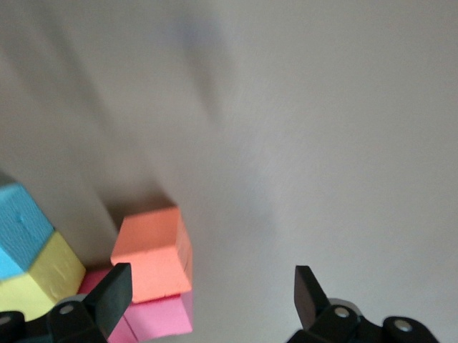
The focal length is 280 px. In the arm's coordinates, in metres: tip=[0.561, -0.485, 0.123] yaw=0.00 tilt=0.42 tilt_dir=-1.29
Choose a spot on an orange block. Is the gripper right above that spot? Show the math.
Orange block: pixel (152, 252)
Spot straight below the gripper: (204, 177)
Offset right in the image ≈ -0.049 m
Offset up in the image ≈ -0.036 m
Image right, in the arm's axes = (cos(yaw), sin(yaw)) = (cos(0.00), sin(0.00)) = (1.000, 0.000)
Image up, in the arm's axes = (-sin(yaw), cos(yaw)) = (0.000, 1.000)
Move = offset right · image right + offset up · image up = -0.049 · (1.000, 0.000) + (-0.036) · (0.000, 1.000) = (-0.049, -0.036) m
Target = tip + move = (0.561, -0.485) + (-0.049, -0.036) = (0.512, -0.521) m
Length of the move = √((-0.049)² + (-0.036)²) = 0.061 m
Lined up (within 0.02 m)? 0.061 ≥ 0.02, so no
